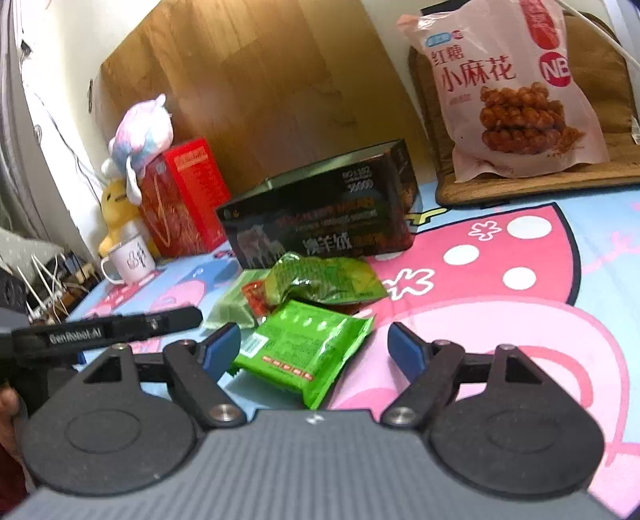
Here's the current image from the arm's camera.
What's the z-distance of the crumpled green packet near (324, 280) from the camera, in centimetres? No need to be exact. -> 20
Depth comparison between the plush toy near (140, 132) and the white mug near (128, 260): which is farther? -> white mug
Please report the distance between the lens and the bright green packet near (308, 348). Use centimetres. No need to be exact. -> 15
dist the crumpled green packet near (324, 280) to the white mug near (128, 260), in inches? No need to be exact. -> 18
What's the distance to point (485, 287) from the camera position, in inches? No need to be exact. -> 6
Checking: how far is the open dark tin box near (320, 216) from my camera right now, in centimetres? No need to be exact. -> 25
